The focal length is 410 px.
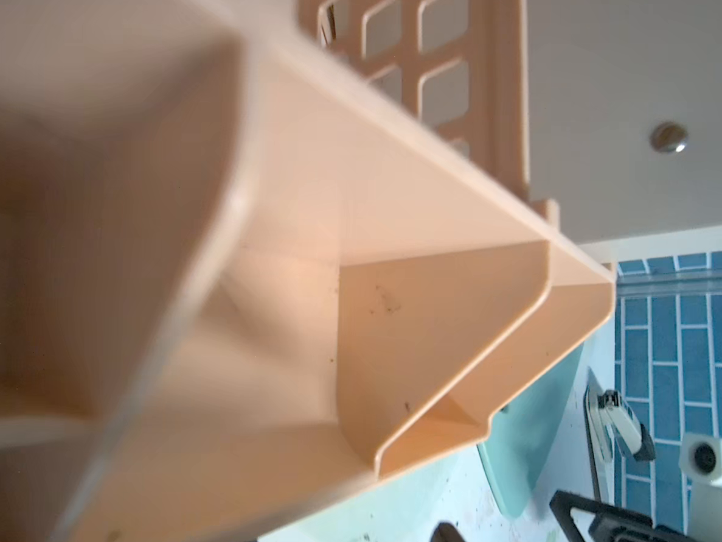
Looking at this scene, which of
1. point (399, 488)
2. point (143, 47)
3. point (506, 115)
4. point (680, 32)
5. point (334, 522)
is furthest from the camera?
point (399, 488)

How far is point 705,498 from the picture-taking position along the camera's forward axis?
277mm

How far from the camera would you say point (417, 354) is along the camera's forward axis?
0.106 meters

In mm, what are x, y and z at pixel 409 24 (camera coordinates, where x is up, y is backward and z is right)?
(62, -114, 13)

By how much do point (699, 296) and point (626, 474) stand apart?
1.001ft

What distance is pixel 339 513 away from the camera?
0.166m

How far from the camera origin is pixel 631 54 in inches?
4.80

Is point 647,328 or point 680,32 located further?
point 647,328

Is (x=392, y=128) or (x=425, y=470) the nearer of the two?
(x=392, y=128)

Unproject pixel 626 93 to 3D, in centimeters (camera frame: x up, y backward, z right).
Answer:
(4.7, -12.2, 7.5)

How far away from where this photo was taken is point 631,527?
27.0 cm

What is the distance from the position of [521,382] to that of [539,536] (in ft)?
0.999

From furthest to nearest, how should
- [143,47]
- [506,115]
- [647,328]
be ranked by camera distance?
1. [647,328]
2. [506,115]
3. [143,47]

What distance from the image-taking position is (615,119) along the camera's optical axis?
122 mm

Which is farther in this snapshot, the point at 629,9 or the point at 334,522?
the point at 334,522

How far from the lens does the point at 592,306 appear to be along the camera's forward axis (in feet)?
0.392

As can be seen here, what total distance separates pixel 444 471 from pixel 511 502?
4.51 inches

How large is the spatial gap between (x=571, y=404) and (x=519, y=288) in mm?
446

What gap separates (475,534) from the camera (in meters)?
0.262

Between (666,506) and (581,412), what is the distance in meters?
0.330

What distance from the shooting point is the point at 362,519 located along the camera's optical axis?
7.01 inches

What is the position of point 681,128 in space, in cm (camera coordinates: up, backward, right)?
(3.6, -11.6, 8.7)

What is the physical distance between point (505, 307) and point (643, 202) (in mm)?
61
